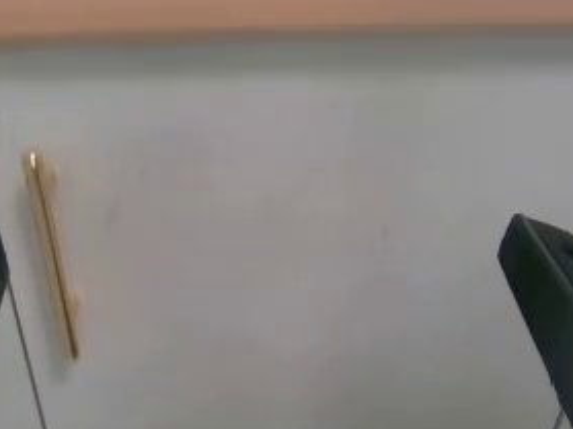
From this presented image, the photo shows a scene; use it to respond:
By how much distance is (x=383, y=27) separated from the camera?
34.2 centimetres

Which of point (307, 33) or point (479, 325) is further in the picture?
point (479, 325)

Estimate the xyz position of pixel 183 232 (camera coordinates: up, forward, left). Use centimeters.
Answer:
(-1.1, 40.4, 6.2)

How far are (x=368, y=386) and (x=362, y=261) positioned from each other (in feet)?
0.387

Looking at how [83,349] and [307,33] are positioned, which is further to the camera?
[83,349]

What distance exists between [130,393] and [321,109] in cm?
25.1

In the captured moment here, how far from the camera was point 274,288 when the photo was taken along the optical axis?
1.435 ft

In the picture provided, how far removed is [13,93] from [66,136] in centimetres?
3.5

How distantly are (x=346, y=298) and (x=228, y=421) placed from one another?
14.3 centimetres

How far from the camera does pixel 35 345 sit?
44.3cm

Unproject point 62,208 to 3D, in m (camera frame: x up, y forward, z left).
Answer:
(0.004, 0.386, 0.131)

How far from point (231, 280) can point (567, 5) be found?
0.234 meters

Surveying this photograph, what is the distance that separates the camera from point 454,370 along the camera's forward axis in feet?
1.631

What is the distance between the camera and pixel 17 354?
0.445 metres

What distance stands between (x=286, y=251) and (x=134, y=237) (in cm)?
9.4

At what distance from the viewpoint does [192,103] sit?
1.178 ft

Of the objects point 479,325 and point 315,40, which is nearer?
point 315,40

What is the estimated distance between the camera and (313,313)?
0.452 metres

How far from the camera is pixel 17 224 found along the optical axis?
15.28 inches

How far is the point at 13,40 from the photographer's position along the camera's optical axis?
327 millimetres

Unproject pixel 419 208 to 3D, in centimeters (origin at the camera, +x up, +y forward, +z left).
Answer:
(0.3, 41.5, -7.8)
